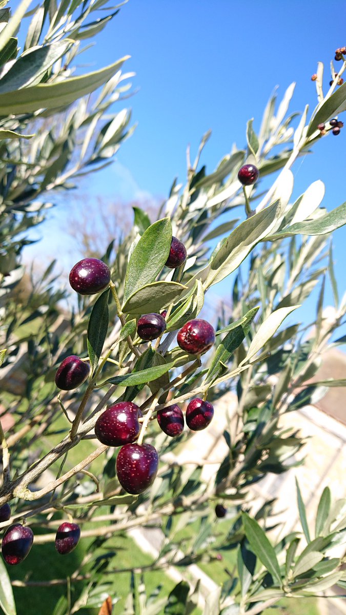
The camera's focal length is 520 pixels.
**Question:** How wide should I open the fingers to get around the cluster of olives @ (x=129, y=412)?
**Answer:** 2.4 inches.

**Question:** Give your best guess for how wide the ripe dark purple olive @ (x=137, y=467) is.
**Answer:** 0.6 inches.

**Question:** Next: overall length of the cluster of olives @ (x=129, y=412).
**Answer:** 3.8 inches.

**Question:** So how far is the fruit stalk @ (x=123, y=319) from the ripe dark purple olive @ (x=137, y=467)?
**Answer:** 2.2 inches.

